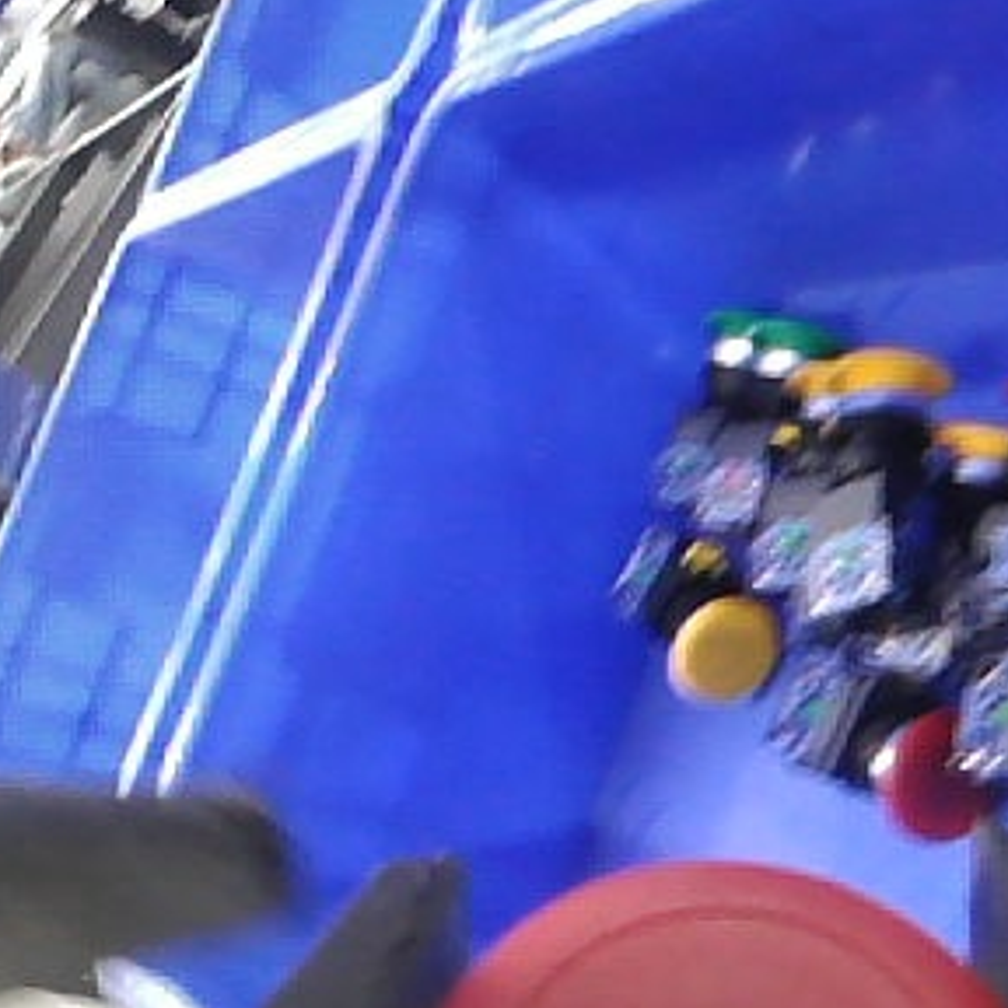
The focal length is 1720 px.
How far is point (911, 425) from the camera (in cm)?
51.7
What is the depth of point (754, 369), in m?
0.608
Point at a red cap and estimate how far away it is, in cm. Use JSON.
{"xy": [932, 799], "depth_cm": 48.0}
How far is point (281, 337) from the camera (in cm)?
102.3
